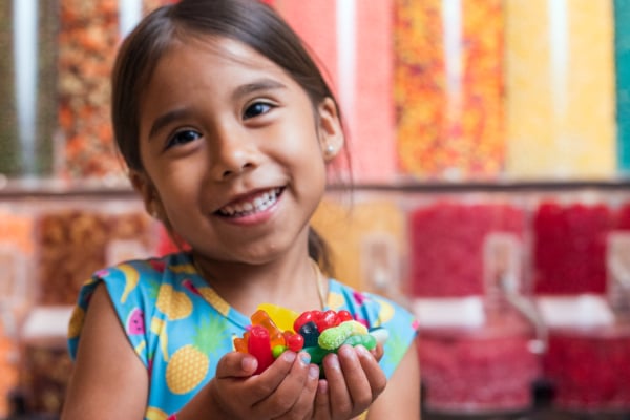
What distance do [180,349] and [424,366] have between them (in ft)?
2.60

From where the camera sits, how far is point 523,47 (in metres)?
1.71

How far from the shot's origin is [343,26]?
171cm

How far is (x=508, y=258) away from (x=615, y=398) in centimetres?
29

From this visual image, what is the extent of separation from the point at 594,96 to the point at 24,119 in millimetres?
1019

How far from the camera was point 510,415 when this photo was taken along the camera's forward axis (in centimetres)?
158

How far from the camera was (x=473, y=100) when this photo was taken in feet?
5.57

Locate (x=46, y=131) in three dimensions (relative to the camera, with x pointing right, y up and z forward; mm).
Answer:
(-475, 139, 1652)

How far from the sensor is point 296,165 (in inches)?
34.0

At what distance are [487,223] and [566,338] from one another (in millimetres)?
236

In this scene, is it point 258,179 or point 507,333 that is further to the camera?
point 507,333

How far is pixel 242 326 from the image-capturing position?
0.90m

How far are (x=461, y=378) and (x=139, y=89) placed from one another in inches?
34.8

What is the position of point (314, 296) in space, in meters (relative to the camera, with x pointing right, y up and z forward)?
(0.00, -0.09, 0.96)

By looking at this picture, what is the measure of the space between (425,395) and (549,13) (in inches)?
28.5

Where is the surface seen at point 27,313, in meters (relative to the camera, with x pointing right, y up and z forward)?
(-0.49, -0.18, 1.59)

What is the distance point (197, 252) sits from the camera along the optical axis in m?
0.95

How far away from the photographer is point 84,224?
158 centimetres

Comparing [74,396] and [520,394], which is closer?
[74,396]

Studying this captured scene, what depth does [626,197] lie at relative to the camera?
5.40ft

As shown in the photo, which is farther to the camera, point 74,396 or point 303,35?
point 303,35
